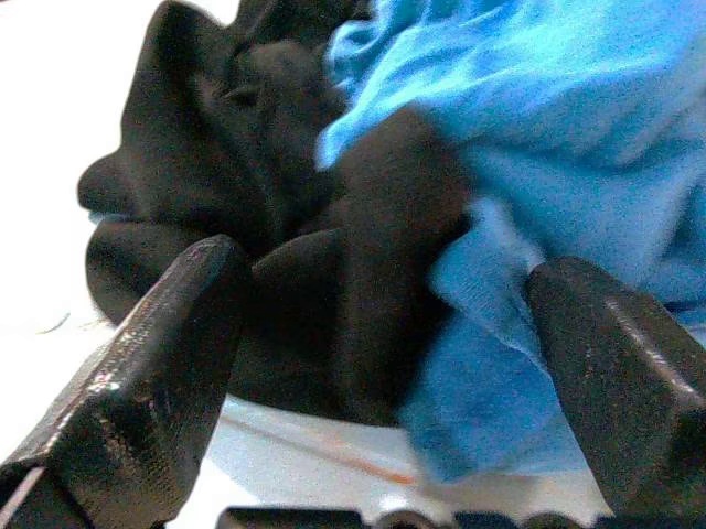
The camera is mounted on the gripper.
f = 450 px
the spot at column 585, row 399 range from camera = 0.080 m.
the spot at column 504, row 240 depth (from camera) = 0.094 m.
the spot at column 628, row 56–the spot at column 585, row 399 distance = 0.065 m.
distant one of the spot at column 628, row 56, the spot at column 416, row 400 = The spot at column 416, row 400.
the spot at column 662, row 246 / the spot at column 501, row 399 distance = 0.049 m.
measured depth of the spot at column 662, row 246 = 0.097 m.
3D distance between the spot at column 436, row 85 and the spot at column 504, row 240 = 0.038 m.
